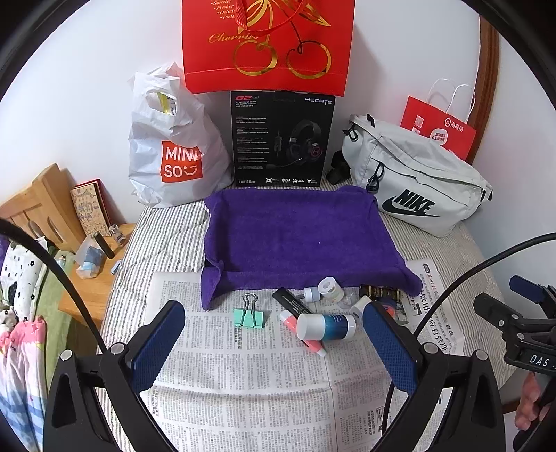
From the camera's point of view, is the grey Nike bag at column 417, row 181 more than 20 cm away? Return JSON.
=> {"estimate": true}
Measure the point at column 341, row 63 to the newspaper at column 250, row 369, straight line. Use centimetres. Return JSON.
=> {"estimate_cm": 51.7}
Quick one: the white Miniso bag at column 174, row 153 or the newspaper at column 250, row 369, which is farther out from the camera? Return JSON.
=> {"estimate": "white Miniso bag"}
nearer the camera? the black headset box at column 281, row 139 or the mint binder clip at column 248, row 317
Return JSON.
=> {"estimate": "mint binder clip"}
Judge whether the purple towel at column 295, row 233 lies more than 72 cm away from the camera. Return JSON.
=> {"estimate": false}
